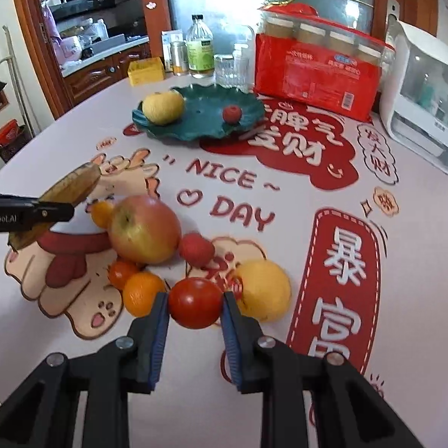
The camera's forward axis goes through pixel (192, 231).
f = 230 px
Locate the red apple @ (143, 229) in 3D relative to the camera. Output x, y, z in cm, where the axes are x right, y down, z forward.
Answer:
(-4.1, -0.7, 18.8)
